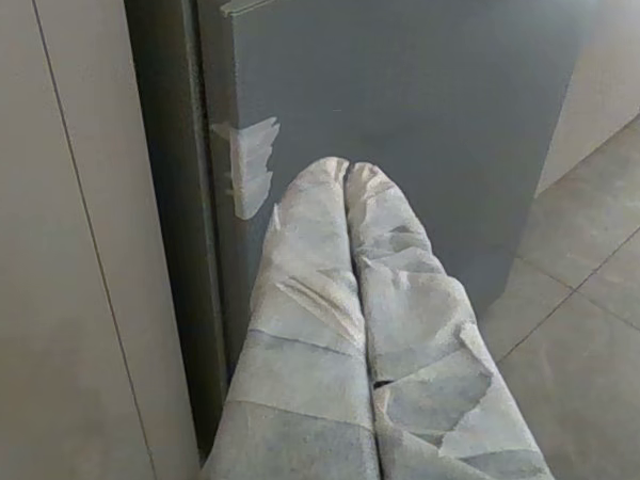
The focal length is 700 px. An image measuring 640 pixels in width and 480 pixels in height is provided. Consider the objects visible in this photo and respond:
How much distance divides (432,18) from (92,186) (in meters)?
0.38

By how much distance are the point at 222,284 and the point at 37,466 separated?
0.982 feet

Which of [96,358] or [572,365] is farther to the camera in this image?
[572,365]

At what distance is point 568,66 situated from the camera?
104.5 cm

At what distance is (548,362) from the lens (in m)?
1.30

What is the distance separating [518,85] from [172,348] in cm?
57.6

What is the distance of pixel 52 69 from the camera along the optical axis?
1.752 feet

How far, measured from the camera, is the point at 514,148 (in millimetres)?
1054

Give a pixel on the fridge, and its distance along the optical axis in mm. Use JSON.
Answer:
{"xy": [389, 77], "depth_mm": 707}

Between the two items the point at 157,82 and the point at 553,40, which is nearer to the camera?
the point at 157,82

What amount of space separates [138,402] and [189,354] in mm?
89

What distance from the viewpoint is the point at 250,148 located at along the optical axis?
0.61m

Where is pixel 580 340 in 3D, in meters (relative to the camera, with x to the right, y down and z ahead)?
(0.491, 0.188, 1.337)

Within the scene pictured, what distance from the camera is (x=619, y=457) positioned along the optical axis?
3.900 ft

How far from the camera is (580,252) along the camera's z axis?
58.43 inches

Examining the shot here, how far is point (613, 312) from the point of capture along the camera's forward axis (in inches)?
54.53

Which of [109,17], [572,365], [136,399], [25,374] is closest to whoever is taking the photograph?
[109,17]

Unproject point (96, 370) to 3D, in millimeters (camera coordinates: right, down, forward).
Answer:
(-250, 145, 764)
